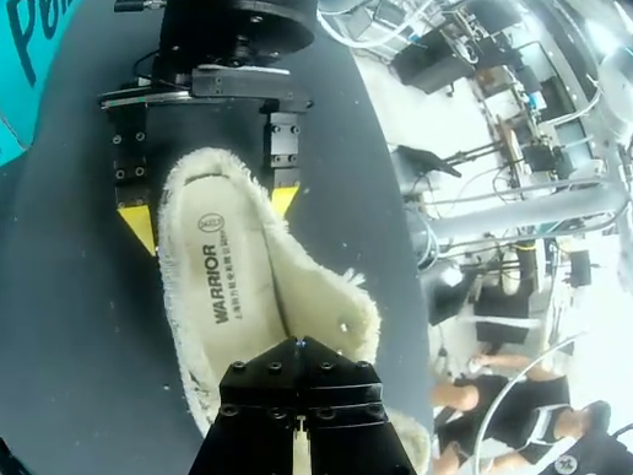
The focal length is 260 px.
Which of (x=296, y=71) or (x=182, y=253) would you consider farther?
(x=296, y=71)

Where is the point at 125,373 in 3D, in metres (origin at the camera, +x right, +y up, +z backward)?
(-0.134, -0.096, -0.128)

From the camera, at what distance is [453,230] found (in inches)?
37.10

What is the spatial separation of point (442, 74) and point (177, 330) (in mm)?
2249

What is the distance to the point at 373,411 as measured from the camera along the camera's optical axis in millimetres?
64

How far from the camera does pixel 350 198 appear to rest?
0.856 ft

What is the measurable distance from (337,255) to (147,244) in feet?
0.537

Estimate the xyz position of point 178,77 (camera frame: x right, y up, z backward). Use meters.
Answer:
(-0.074, 0.090, -0.108)

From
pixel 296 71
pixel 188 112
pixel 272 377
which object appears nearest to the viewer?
pixel 272 377

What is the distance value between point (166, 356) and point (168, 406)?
43 mm

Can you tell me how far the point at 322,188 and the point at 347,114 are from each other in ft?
0.363

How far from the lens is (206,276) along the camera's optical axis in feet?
0.495

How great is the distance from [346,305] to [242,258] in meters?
0.076

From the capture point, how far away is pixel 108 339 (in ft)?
0.415

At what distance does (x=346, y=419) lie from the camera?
62 millimetres

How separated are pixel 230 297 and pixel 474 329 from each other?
2284 millimetres

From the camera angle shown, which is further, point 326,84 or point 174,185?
point 326,84

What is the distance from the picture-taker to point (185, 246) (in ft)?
0.471

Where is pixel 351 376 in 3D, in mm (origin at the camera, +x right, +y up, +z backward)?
(12, -46, -78)

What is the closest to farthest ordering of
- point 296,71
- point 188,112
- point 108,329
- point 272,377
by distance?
point 272,377 → point 108,329 → point 188,112 → point 296,71

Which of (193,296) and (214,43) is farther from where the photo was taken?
(193,296)

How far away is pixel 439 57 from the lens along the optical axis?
138.0cm

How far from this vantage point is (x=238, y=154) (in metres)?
0.202
